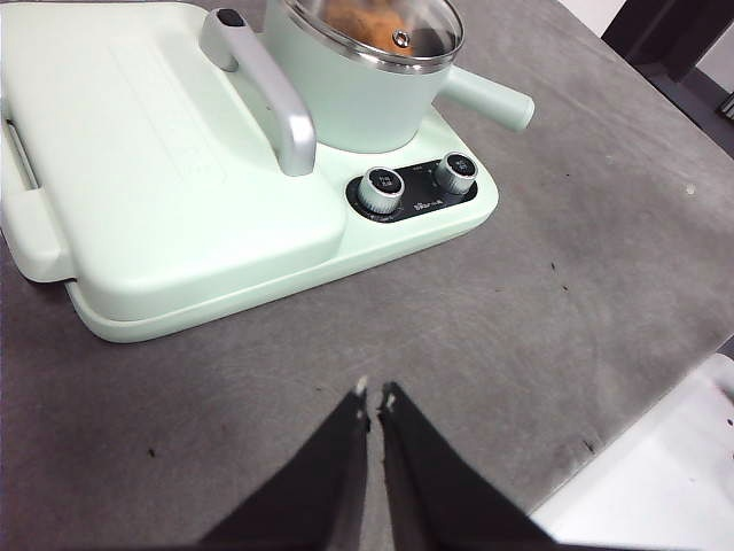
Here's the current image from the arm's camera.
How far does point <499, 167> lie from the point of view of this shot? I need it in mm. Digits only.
597
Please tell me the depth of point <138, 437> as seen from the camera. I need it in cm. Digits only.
31.1
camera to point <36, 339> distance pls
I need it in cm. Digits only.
32.3
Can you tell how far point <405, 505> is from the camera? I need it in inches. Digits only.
3.6
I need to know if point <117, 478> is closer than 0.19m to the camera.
no
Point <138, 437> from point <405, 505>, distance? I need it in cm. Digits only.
27.0
